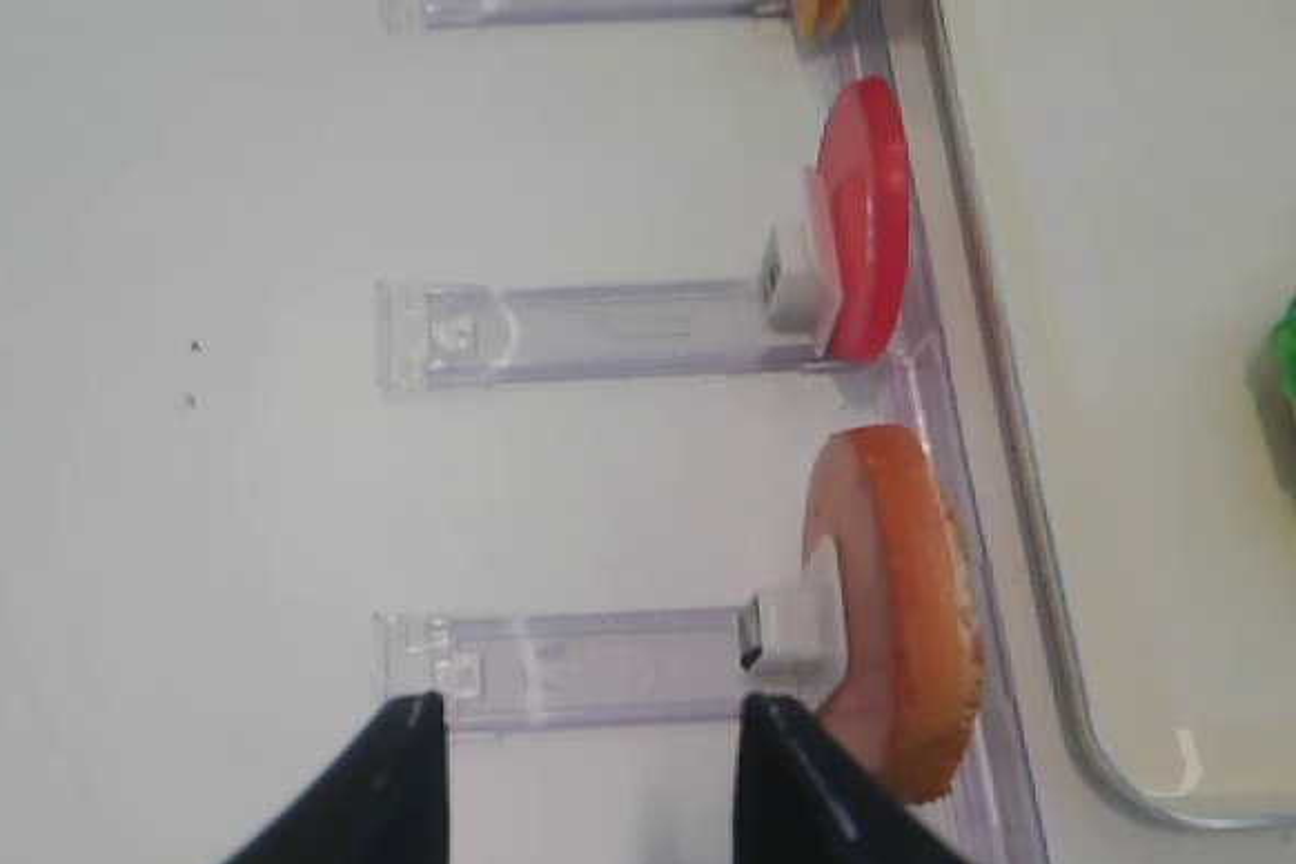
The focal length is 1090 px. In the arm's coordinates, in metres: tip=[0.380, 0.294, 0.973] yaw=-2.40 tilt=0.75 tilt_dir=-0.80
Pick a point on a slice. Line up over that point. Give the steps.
Slice: at (902, 711)
Where the gripper would land: (605, 841)
Gap right in the picture ≈ 0.064 m
Gap up in the picture ≈ 0.021 m
Picture right, in the arm's axes = (cos(yaw), sin(yaw)) = (cos(-2.40), sin(-2.40)) = (-0.737, -0.675)
Picture up, in the arm's axes = (-sin(yaw), cos(yaw)) = (0.675, -0.737)
Move = gap right × picture right + gap up × picture up = 0.064 × (-0.737, -0.675) + 0.021 × (0.675, -0.737) = (-0.033, -0.059) m
New position = tip + move = (0.380, 0.294) + (-0.033, -0.059) = (0.347, 0.235) m
Length of the move = √((-0.033)² + (-0.059)²) = 0.068 m
Lined up before the move (within 0.02 m)? 0.068 ≥ 0.02, so no
